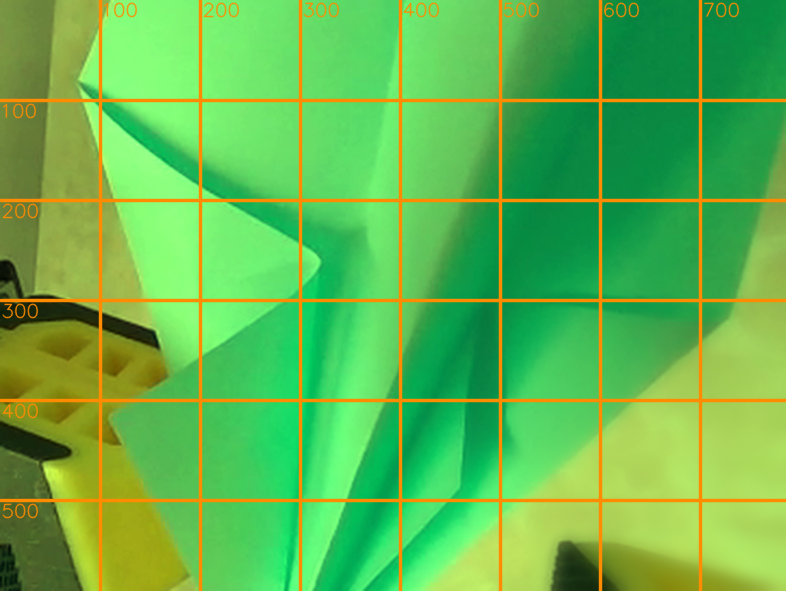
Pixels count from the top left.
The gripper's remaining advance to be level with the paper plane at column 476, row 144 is 3.8 cm.
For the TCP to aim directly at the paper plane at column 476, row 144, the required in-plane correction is 2.5 cm right and 3.8 cm up.
